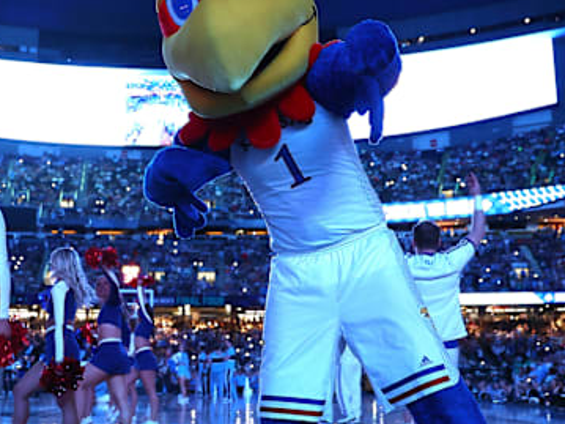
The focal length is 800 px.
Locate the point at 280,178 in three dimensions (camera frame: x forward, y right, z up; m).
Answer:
(2.73, -0.01, 0.11)

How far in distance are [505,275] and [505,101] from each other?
915cm

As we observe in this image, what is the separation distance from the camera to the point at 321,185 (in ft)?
8.92

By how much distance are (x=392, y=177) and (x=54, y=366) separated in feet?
107

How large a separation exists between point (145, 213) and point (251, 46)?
115 feet

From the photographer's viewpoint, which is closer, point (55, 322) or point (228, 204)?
point (55, 322)

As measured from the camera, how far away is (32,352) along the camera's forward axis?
2382 centimetres

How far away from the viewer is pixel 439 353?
8.41 ft

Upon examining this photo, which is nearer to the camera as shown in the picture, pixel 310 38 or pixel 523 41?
pixel 310 38

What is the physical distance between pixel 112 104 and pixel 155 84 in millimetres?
2384

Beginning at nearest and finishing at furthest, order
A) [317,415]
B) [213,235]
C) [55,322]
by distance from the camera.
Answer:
[317,415] < [55,322] < [213,235]

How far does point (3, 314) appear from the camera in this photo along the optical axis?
12.8 ft

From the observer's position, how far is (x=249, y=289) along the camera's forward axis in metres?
32.8

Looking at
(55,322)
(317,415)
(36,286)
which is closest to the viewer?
(317,415)

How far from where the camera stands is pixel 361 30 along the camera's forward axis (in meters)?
2.59

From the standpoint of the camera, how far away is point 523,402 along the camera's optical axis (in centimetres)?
1970

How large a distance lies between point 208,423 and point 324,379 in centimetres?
831

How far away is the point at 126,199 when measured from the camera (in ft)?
123

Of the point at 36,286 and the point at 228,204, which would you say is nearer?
the point at 36,286

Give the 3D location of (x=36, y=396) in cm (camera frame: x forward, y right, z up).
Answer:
(1946, -603, -453)

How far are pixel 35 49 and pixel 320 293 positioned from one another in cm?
3675

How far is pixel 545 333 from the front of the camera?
32.5 meters

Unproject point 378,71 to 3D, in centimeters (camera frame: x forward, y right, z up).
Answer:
(254, 30, 44)
